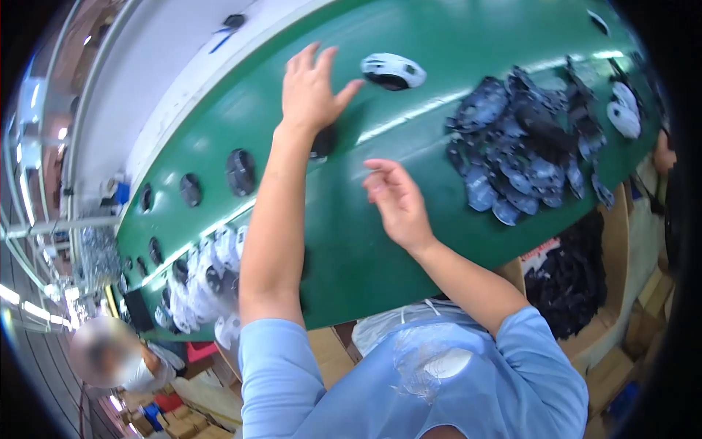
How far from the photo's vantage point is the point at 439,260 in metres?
0.32

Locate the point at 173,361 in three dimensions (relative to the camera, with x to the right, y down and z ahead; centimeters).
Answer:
(-120.1, 99.2, 94.6)

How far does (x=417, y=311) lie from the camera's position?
1.413 feet

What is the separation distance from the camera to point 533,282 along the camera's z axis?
482mm

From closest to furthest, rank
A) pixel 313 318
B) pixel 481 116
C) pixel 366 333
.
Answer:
pixel 481 116, pixel 313 318, pixel 366 333

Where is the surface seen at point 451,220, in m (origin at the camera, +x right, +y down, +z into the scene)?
(0.171, 0.002, 0.356)

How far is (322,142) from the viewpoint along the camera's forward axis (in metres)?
0.39

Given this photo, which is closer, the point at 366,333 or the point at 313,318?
the point at 313,318

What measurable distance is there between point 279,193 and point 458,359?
1.119ft

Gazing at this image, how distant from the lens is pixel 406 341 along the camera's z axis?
13.37 inches

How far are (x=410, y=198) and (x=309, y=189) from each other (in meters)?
0.20

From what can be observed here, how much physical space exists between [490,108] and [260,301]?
1.499 ft

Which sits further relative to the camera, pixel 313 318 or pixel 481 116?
pixel 313 318

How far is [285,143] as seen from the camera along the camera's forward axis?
0.28 meters

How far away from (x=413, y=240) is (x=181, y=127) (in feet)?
2.48

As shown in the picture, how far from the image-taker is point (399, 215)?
0.956 ft

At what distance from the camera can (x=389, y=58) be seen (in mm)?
336

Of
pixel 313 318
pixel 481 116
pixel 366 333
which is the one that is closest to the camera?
pixel 481 116

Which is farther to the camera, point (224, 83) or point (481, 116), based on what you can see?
point (224, 83)

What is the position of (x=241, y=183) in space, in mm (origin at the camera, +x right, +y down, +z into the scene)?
(-237, -78, 445)

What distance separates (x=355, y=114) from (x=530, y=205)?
0.35 m

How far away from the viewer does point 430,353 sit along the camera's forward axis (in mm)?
315

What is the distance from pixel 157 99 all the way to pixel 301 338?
1.08 meters
